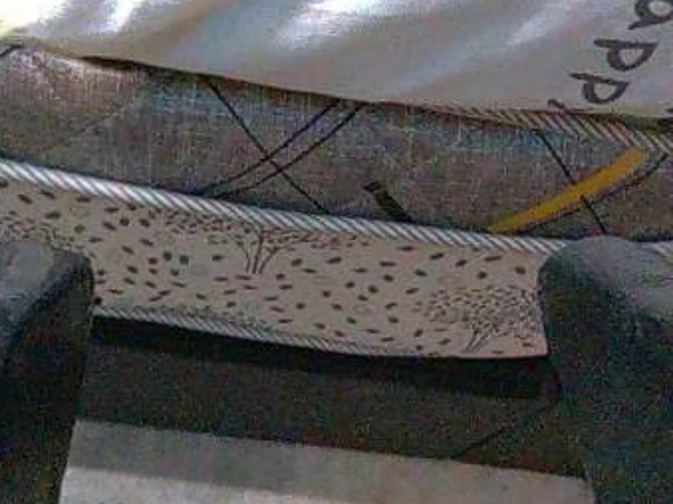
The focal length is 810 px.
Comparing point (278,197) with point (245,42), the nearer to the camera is point (245,42).
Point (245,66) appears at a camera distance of 27.4 cm.
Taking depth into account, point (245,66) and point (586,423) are 20.5 cm apart.
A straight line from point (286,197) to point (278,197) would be 0.3 cm long.
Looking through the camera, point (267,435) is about 66.1 cm away.
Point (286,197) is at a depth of 35.3 cm.
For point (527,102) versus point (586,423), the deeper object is point (527,102).
